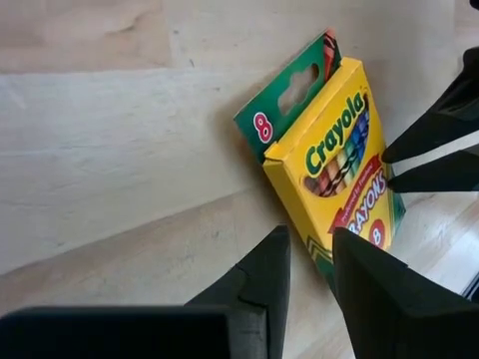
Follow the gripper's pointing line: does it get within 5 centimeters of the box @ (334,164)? Yes
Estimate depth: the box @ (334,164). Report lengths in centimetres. 13.7
